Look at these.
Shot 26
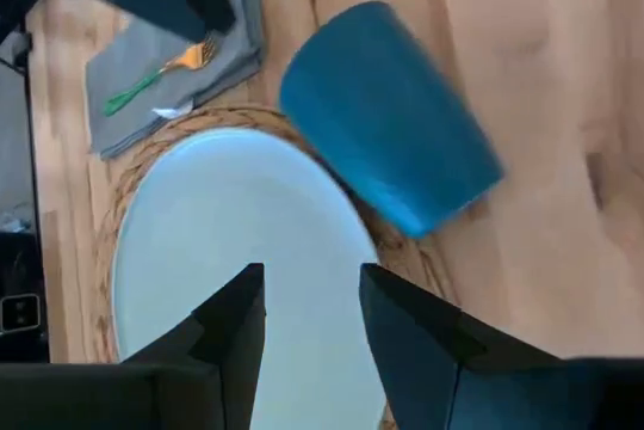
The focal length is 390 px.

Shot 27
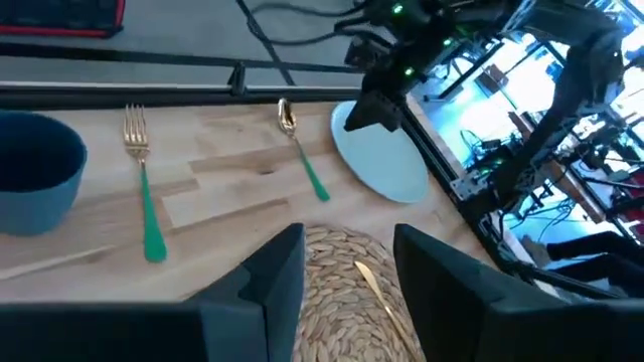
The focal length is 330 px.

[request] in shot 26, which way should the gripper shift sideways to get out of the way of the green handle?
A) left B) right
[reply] B
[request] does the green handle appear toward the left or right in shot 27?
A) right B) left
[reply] B
